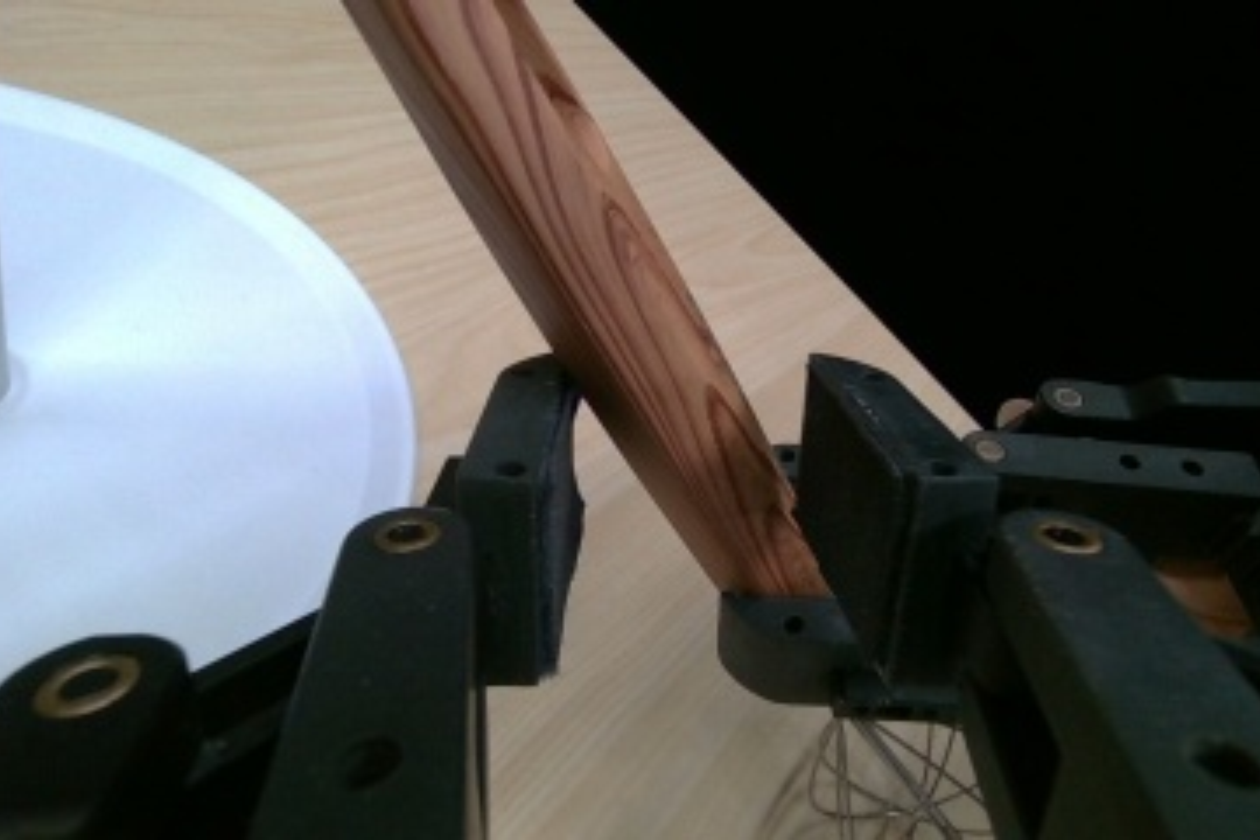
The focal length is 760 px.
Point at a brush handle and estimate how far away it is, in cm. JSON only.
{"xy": [512, 138], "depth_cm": 8.3}
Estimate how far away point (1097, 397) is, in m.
0.150
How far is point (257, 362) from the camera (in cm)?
20.9
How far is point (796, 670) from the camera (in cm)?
11.5
